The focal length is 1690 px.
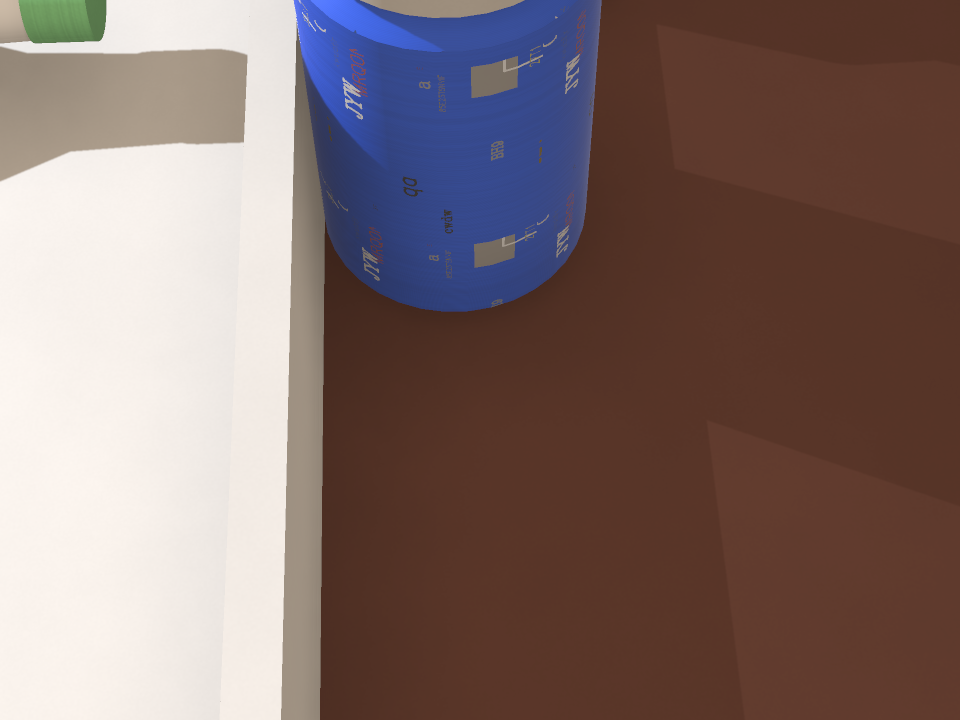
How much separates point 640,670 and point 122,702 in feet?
0.380

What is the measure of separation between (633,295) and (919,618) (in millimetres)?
108

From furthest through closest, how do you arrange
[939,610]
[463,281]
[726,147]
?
[726,147] → [463,281] → [939,610]

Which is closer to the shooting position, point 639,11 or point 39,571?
point 39,571

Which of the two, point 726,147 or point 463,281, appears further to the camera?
point 726,147

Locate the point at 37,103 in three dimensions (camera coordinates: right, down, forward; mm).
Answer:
(-122, -71, 466)

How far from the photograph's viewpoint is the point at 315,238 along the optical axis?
0.415m

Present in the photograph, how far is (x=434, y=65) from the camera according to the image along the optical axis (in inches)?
13.68

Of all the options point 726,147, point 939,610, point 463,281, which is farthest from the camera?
point 726,147

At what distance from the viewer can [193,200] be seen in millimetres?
448

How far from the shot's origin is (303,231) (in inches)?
15.03

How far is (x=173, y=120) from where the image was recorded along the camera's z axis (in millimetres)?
463

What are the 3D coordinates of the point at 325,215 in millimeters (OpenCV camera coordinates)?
(-39, -37, 432)

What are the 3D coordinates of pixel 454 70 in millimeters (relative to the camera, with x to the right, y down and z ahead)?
(-5, -60, 349)

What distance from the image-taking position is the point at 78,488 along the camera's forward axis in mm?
404

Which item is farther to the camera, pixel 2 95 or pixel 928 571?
pixel 2 95

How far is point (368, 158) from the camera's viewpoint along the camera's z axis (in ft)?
1.252

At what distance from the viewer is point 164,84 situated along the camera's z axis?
0.470 metres

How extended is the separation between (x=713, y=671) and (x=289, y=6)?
0.179 metres

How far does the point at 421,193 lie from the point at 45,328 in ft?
0.359

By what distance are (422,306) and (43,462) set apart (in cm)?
10.0

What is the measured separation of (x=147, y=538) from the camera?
1.301ft

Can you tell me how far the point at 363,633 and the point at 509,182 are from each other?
10.8 cm
